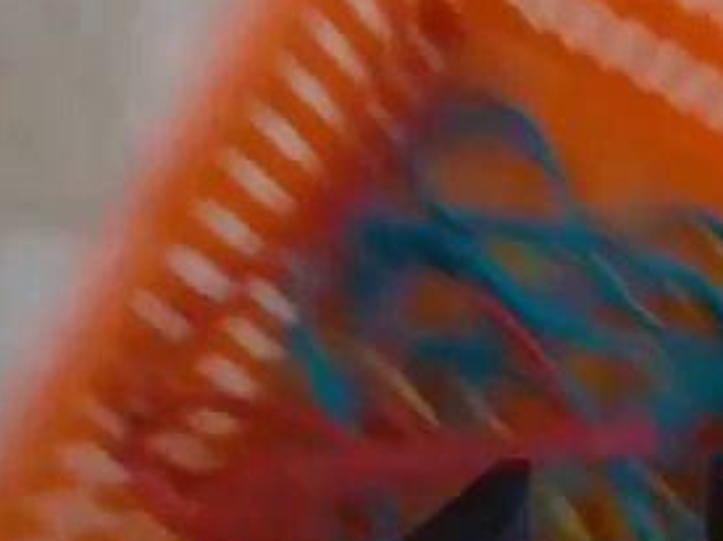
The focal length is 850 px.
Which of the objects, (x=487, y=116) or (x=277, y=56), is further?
(x=487, y=116)

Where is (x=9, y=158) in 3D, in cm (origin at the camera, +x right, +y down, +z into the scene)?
(-6.0, -1.9, 16.9)

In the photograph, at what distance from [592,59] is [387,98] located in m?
0.035

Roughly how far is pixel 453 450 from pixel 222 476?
3.9 centimetres

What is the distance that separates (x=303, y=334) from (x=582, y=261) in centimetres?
5.0

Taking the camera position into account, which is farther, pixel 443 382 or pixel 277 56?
pixel 443 382

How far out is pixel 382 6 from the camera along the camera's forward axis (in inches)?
4.84

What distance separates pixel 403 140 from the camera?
0.150 m

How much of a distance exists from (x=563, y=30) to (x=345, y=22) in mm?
43

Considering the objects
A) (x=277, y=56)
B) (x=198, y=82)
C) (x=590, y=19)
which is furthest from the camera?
(x=198, y=82)

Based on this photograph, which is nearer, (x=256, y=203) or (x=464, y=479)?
(x=256, y=203)

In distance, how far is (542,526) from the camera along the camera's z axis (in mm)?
138

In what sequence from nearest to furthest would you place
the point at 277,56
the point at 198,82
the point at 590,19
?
the point at 277,56 → the point at 590,19 → the point at 198,82

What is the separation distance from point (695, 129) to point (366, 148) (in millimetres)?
56

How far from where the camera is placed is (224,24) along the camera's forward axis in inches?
6.54

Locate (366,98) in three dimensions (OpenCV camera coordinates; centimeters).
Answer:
(0.1, -2.6, 13.5)

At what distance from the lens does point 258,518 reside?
147mm

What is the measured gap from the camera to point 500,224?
149 mm

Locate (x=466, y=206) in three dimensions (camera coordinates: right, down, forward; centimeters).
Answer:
(1.9, -1.1, 15.0)

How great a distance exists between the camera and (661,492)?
13.6 centimetres

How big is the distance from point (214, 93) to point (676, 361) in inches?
3.42

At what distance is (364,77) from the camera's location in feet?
0.427

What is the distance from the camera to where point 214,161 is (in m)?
0.106
